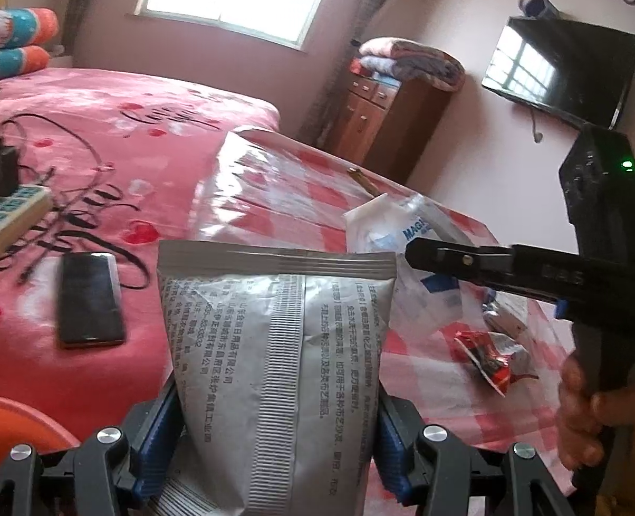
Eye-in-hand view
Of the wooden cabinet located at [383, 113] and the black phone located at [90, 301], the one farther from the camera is the wooden cabinet.
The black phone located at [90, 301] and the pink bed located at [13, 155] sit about 27 centimetres from each other.
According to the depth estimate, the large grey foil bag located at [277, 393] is 8 centimetres from the camera.
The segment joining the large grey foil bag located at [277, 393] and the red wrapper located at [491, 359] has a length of 26 centimetres.
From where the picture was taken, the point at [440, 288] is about 19 centimetres away.
